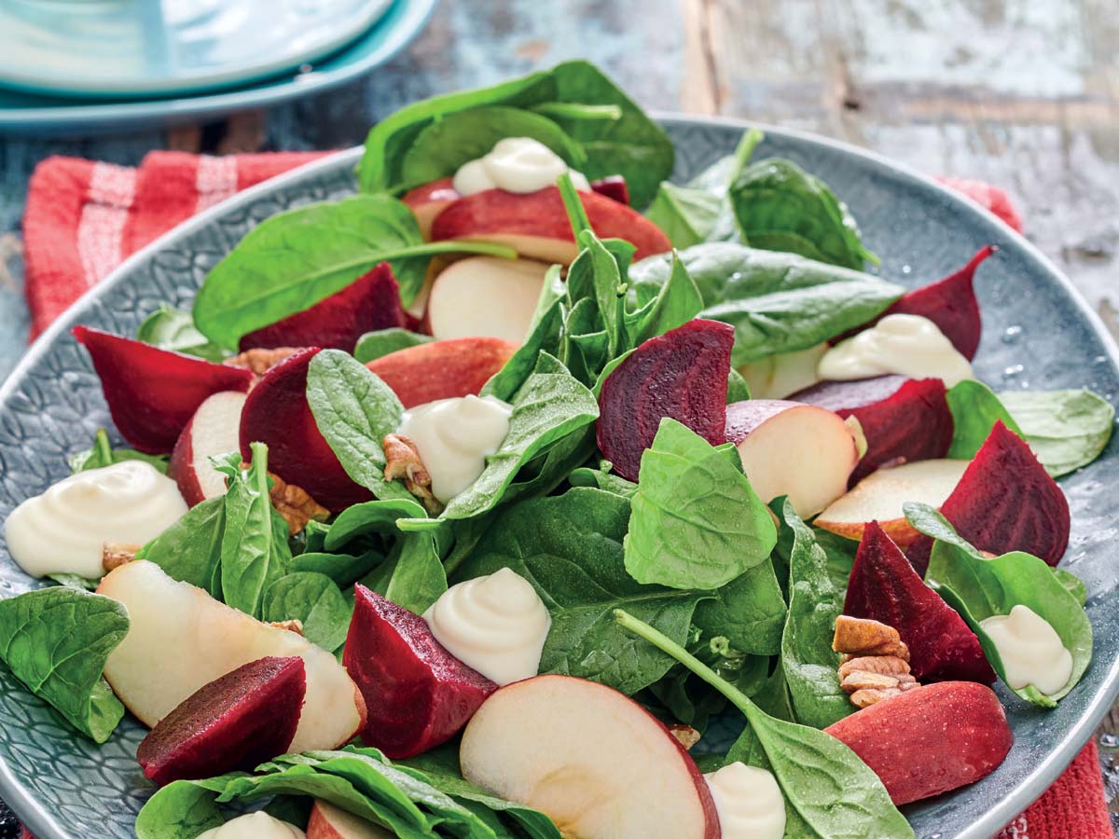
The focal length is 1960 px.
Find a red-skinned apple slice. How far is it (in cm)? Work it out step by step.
Location: (214, 650)
Endpoints: (97, 592), (364, 715)
Span in the image = sqrt((364 - 97)^2 + (715 - 592)^2) = 294 px
Actual span: about 7.4 cm
Distance = focal length * actual span / span in the image = 1960 * 7.4 / 294 = 49.3 cm
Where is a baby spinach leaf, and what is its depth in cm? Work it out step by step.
Location: (694, 515)
Endpoints: (671, 419), (711, 587)
Span in the image = sqrt((711 - 671)^2 + (587 - 419)^2) = 173 px
Actual span: about 4.3 cm
Distance = focal length * actual span / span in the image = 1960 * 4.3 / 173 = 48.7 cm
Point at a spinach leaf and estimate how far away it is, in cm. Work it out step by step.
Location: (772, 295)
Endpoints: (628, 273), (882, 311)
Span in the image = sqrt((882 - 628)^2 + (311 - 273)^2) = 257 px
Actual span: about 7.7 cm
Distance = focal length * actual span / span in the image = 1960 * 7.7 / 257 = 58.7 cm
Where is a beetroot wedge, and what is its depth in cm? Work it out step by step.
Location: (155, 387)
Endpoints: (74, 336), (246, 390)
Span in the image = sqrt((246 - 74)^2 + (390 - 336)^2) = 180 px
Actual span: about 5.3 cm
Distance = focal length * actual span / span in the image = 1960 * 5.3 / 180 = 57.7 cm
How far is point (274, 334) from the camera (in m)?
0.61
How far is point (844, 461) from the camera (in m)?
0.55
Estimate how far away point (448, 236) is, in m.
0.63
